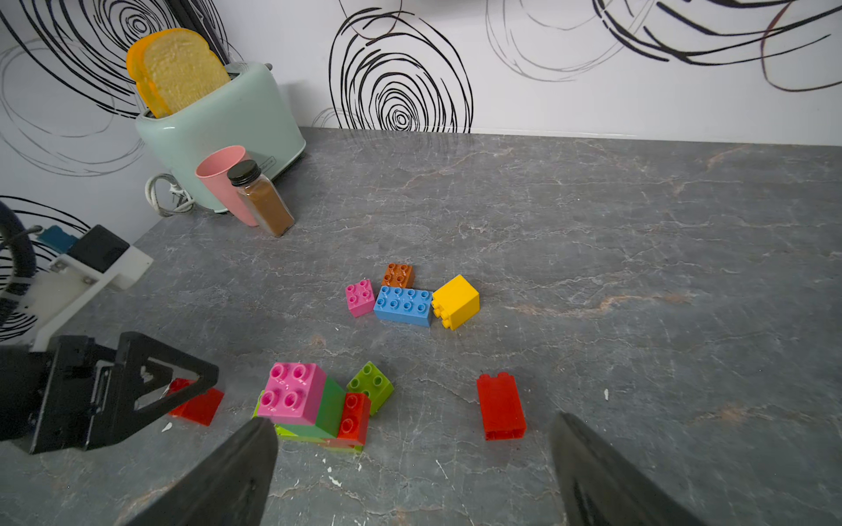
Which piece, right or left, would the tall red brick at (500, 407) land in if the picture were sliced top to bottom at a point between the tall red brick at (500, 407) and the pink brick at (296, 396)?
Answer: Right.
After giving the photo a quarter turn to the left, is the gripper below or above the pink brick at (296, 396)?
Answer: Above.
